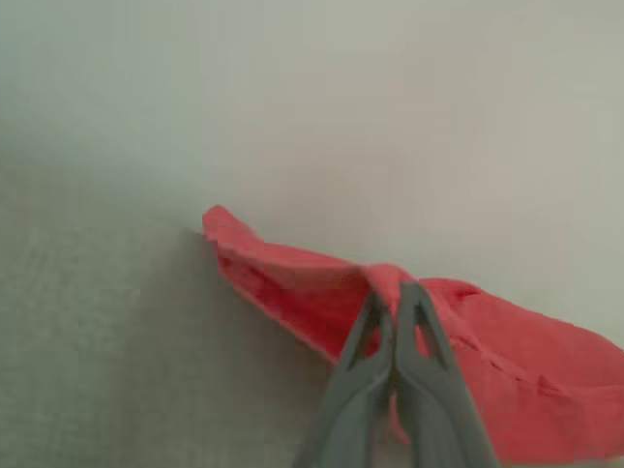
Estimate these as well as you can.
### Answer this for the image: the pale wall located at (445, 64) closer to the camera than point (52, 336)? Answer yes or no.
No.

### Depth reading at point (98, 408)? Use cm. Use a full sentence.
In camera coordinates, point (98, 408) has a depth of 16 cm.

### Answer this for the image: point (215, 398) closer to the camera than point (569, 51)? Answer yes or no.
Yes.

### Find the distance between point (236, 79) and the camera. Use cm. Use a full sentence.
Looking through the camera, point (236, 79) is about 34 cm away.

### Tell me how far into the scene point (268, 39) sits, measured from the camera. Use cm. Use a full sentence.
Relative to the camera, point (268, 39) sits at a depth of 32 cm.

### Point (53, 260) is how far from the camera? Use cm. Use a full sentence.
Relative to the camera, point (53, 260) sits at a depth of 20 cm.

